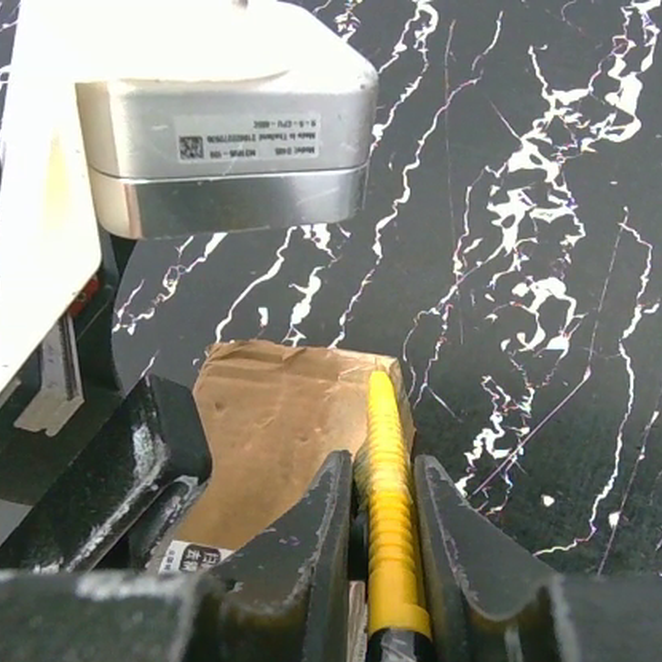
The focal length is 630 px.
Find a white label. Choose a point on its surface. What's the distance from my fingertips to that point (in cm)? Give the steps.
Where the fingertips would meet: pixel (383, 471), depth ~ 14.9 cm
White label: pixel (276, 136), depth ~ 9.6 cm
Ahead = object depth - fingertip depth = 9.6 - 14.9 = -5.3 cm
Right of the fingertips ~ -1.6 cm
Down from the fingertips ~ -5.9 cm
Straight-line distance = sqrt(ahead**2 + right**2 + down**2) = sqrt((-5.3)**2 + (-1.6)**2 + (-5.9)**2) = 8.1 cm
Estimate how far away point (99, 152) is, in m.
0.09
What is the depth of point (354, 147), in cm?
10.3
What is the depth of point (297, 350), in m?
0.22
